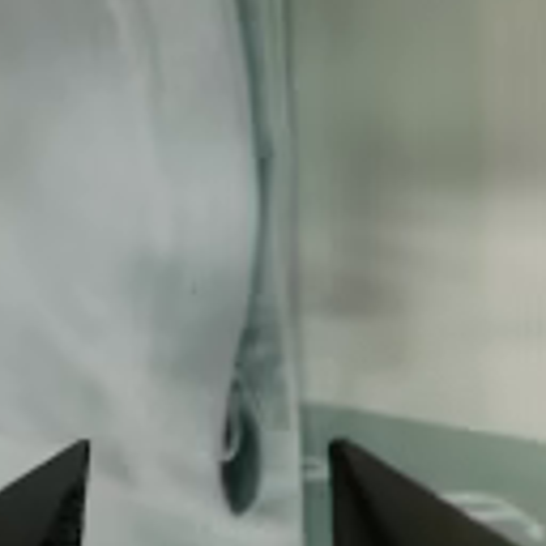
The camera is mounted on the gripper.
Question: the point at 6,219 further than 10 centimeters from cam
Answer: yes

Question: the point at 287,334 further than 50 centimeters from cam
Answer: no

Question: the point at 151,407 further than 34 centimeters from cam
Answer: no

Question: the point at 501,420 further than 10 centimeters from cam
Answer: yes

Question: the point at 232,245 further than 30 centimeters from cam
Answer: no

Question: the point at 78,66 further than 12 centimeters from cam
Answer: yes

